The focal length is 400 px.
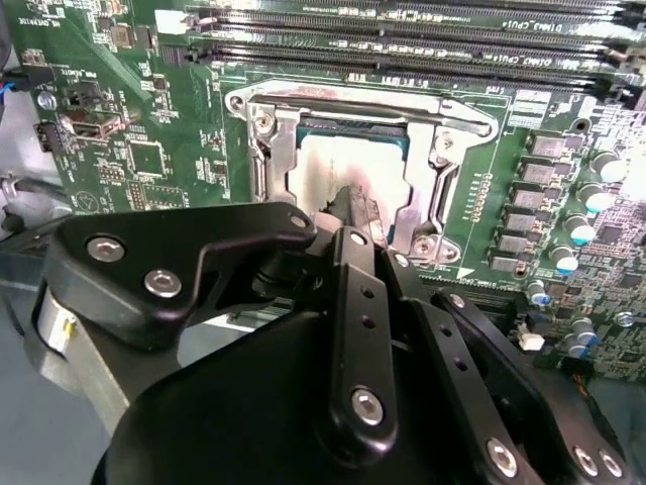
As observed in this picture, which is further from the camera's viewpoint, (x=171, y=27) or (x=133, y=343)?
(x=171, y=27)

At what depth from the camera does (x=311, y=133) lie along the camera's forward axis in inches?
5.99

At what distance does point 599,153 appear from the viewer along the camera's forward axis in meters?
0.142

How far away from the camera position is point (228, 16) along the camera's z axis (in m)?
0.138

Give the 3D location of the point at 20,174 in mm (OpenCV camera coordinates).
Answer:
(-167, -36, 220)

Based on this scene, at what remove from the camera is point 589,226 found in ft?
0.493

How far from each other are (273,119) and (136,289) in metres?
0.100

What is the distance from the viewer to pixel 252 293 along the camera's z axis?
0.111 meters

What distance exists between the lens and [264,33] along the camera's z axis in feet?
0.457

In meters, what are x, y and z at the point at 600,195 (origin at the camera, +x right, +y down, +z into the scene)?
(0.100, -0.016, 0.143)

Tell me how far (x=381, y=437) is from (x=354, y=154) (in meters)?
0.111

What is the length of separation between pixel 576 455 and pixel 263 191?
135mm

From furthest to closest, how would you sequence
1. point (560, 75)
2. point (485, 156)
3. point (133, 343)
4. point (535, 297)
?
point (535, 297) > point (485, 156) > point (560, 75) > point (133, 343)

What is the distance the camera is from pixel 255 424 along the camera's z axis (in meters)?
0.062

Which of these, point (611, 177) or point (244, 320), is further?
point (244, 320)

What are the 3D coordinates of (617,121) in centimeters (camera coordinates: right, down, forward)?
(10.2, -4.0, 13.6)

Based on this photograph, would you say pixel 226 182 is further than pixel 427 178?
Yes

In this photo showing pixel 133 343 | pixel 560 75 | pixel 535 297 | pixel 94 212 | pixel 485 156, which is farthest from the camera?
pixel 94 212

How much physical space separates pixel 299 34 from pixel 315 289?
8.9 centimetres

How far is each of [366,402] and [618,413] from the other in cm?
18.5

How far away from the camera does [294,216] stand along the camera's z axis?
11.8cm

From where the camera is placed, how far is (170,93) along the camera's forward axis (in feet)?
0.530

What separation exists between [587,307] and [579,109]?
92 mm
